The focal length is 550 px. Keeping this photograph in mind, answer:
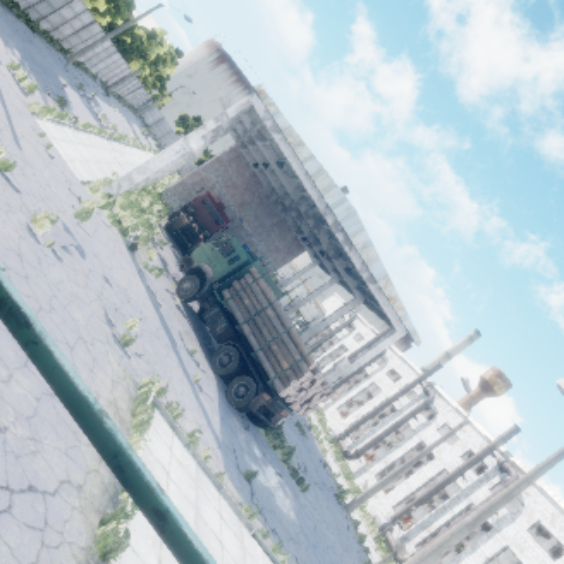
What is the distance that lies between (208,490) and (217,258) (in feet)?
43.2

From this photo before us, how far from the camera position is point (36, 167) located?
16.7 metres

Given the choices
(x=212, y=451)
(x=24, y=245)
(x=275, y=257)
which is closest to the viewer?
(x=24, y=245)

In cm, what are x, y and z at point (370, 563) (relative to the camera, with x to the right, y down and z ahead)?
(463, 1427, 3028)

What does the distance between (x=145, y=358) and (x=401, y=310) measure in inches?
564

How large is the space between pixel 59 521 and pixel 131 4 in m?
53.4

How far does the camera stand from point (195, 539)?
168cm

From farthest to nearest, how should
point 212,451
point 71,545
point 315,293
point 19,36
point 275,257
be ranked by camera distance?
point 275,257 > point 315,293 > point 19,36 > point 212,451 > point 71,545

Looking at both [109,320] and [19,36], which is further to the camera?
[19,36]

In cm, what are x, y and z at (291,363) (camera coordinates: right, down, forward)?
(39, 300, 2175)

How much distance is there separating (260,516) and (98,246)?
376 inches

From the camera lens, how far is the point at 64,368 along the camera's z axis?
182 centimetres

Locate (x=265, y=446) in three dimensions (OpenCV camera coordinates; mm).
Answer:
(-636, 6557, 23586)

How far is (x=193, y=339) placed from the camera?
23.0 meters

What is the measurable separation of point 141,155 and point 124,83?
22.2 metres

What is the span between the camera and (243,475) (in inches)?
693

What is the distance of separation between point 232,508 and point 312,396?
8456mm

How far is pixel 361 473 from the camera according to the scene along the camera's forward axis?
50.6m

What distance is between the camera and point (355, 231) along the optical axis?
25.1m

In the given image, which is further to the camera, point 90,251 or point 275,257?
point 275,257

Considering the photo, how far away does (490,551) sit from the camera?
36665 mm

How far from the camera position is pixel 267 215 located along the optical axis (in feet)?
150
